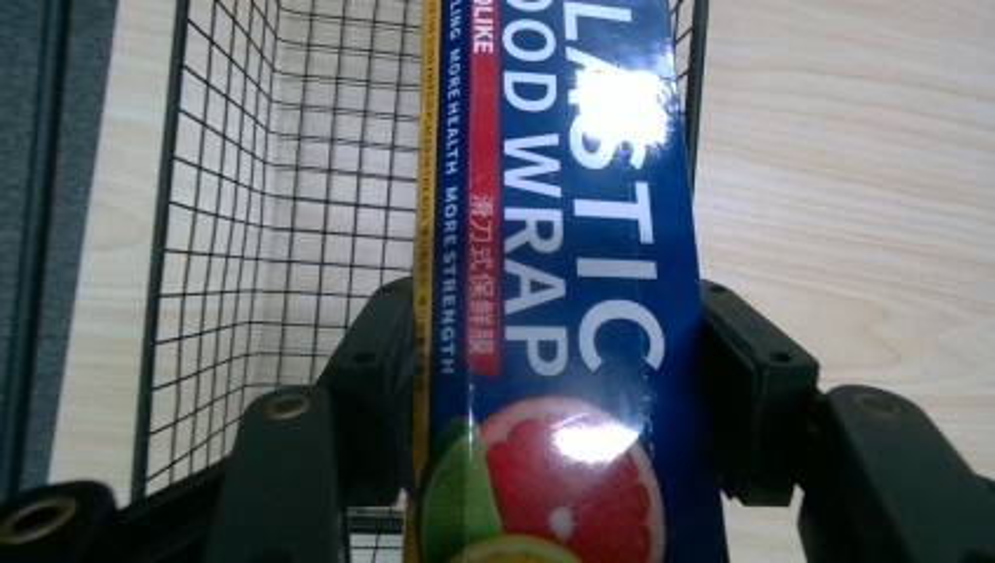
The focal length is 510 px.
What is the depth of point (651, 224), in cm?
9.0
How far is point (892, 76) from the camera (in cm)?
24.7
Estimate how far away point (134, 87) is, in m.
0.205
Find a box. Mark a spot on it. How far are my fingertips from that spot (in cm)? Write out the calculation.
Where the fingertips would meet: at (541, 315), depth ≈ 11.4 cm
Box: at (564, 475), depth ≈ 7.7 cm
Forward = object depth - fingertip depth = 7.7 - 11.4 = -3.7 cm
Right of the fingertips ≈ 0.0 cm
Down from the fingertips ≈ 2.2 cm
Distance = √(forward² + right² + down²) = √((-3.7)² + 0.0² + 2.2²) = 4.3 cm
